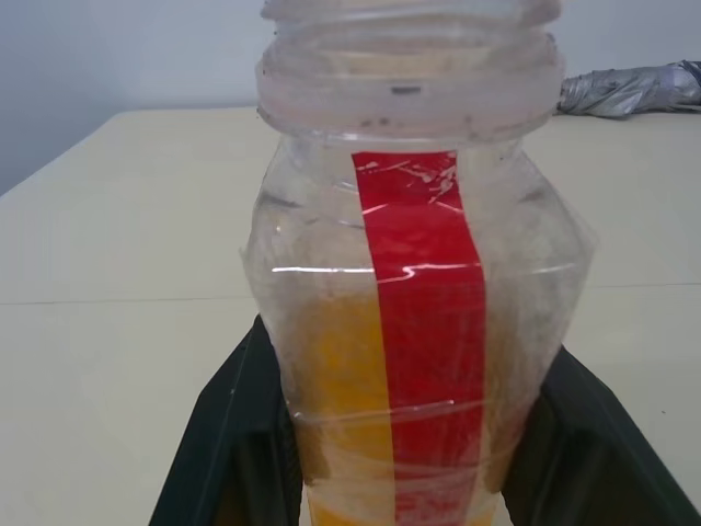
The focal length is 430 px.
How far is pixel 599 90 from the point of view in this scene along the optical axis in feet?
1.452

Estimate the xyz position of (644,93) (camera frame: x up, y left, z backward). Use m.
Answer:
(0.175, -0.297, -0.440)

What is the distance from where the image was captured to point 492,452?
65 millimetres

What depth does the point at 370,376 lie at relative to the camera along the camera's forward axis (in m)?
0.061

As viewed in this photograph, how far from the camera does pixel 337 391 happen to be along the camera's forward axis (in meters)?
0.061

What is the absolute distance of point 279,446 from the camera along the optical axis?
59mm

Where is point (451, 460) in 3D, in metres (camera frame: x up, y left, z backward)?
(-0.029, -0.014, -0.063)

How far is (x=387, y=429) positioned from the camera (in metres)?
0.062

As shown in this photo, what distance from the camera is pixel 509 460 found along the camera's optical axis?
69 mm

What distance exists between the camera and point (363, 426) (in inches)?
2.43

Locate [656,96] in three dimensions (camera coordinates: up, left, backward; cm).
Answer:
(17.4, -31.4, -44.7)

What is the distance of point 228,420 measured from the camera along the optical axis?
5.8 cm
